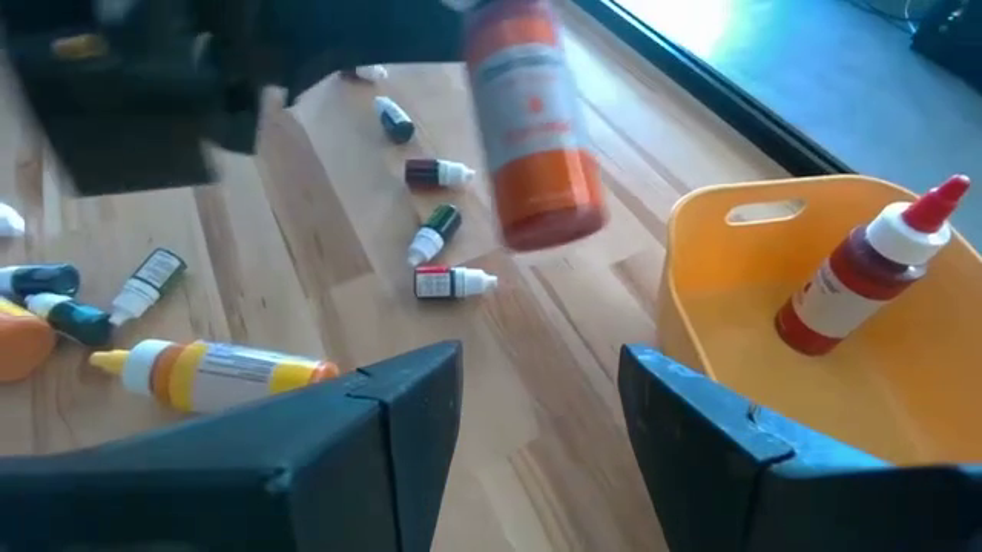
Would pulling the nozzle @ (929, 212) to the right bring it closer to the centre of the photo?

no

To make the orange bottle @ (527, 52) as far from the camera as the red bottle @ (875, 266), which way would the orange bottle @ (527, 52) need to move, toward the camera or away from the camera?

away from the camera

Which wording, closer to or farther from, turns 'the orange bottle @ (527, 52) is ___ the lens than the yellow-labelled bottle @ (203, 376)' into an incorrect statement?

farther from

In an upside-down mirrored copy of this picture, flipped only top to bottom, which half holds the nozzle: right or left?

right

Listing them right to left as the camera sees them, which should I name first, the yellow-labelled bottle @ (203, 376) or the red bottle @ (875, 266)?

the red bottle

